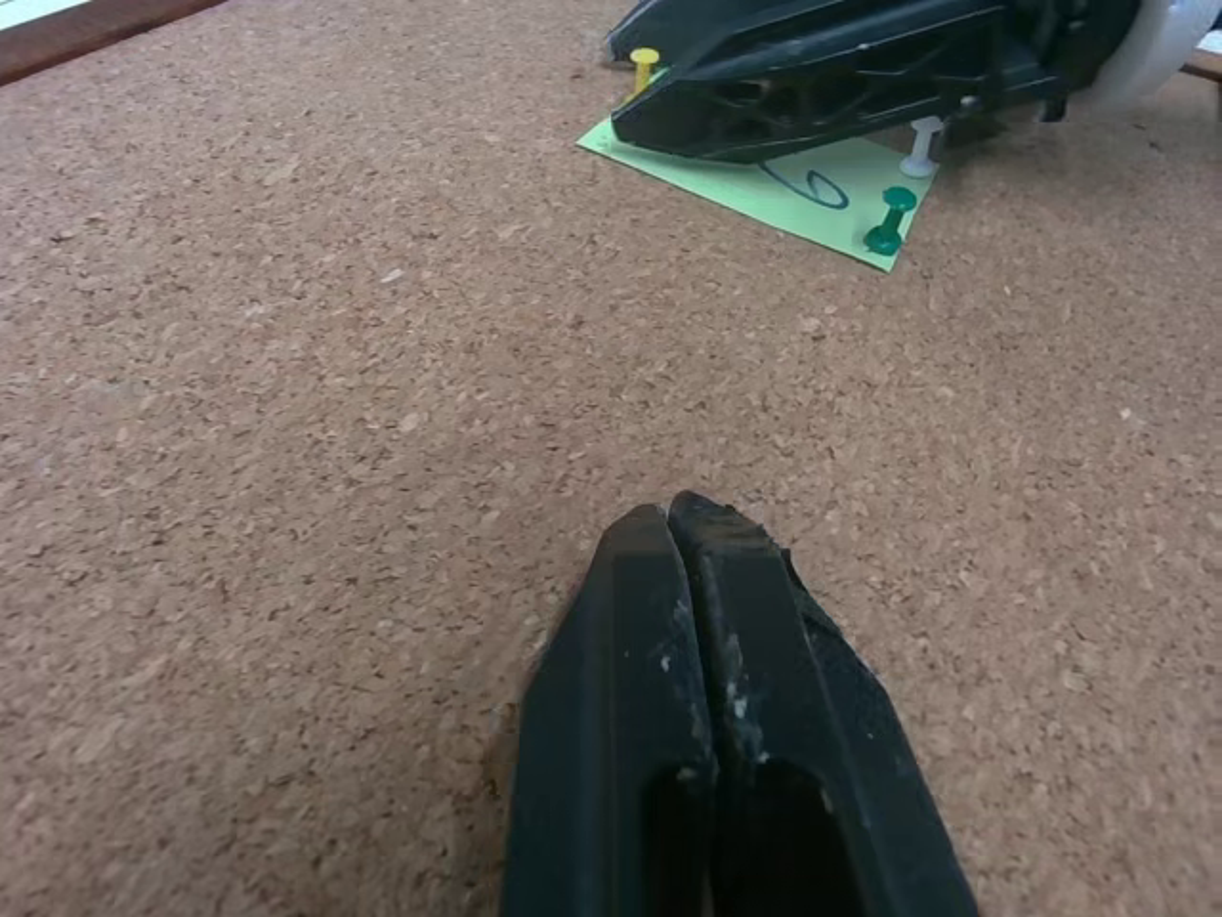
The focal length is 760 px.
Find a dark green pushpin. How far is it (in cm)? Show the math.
Location: (884, 239)
Endpoints: (878, 252), (906, 187)
Apparent span = sqrt((906 - 878)^2 + (252 - 187)^2) = 71 px
Real span: about 1.4 cm
Depth = focal length * real span / apparent span = 760 * 1.4 / 71 = 15.0 cm
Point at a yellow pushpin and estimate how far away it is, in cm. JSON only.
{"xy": [642, 56], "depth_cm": 17.6}
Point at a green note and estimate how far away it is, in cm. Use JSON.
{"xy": [821, 195], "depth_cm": 16.9}
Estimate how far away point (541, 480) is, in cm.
11.2
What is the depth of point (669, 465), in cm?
11.6
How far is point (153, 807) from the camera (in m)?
0.079
